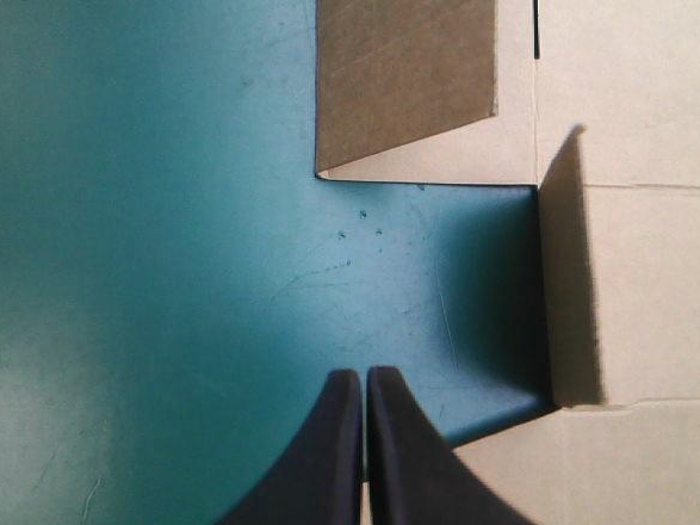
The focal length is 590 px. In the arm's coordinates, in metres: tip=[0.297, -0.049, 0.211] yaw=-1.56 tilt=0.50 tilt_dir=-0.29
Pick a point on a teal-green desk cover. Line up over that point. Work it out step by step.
Teal-green desk cover: pixel (162, 238)
Going straight down, the gripper lands at: (311, 367)
Gap right in the image ≈ -0.062 m
Gap up in the image ≈ 0.057 m
Image right, in the arm's axes = (cos(yaw), sin(yaw)) = (cos(-1.56), sin(-1.56)) = (0.011, -1.000)
Image up, in the arm's axes = (-sin(yaw), cos(yaw)) = (1.000, 0.011)
Move = gap right * image right + gap up * image up = -0.062 * (0.011, -1.000) + 0.057 * (1.000, 0.011) = (0.056, 0.063) m
Goal = tip + move = (0.297, -0.049) + (0.056, 0.063) = (0.353, 0.014) m
Length of the move = sqrt(0.056^2 + 0.063^2) = 0.084 m
Lined up to begin with (within 0.02 m)? 0.084 >= 0.02, so no
